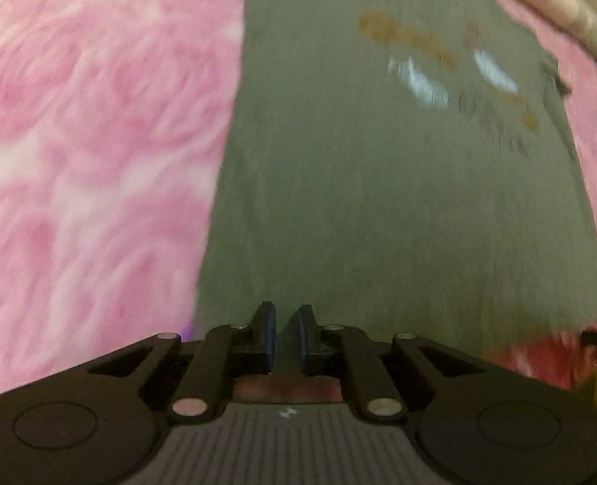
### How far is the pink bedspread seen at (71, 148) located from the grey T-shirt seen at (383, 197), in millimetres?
201 millimetres

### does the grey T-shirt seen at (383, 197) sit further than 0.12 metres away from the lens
yep

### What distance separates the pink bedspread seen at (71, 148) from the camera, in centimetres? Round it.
16 centimetres

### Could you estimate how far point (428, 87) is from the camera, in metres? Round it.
0.26 metres

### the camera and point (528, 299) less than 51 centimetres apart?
yep

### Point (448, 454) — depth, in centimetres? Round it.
5 centimetres

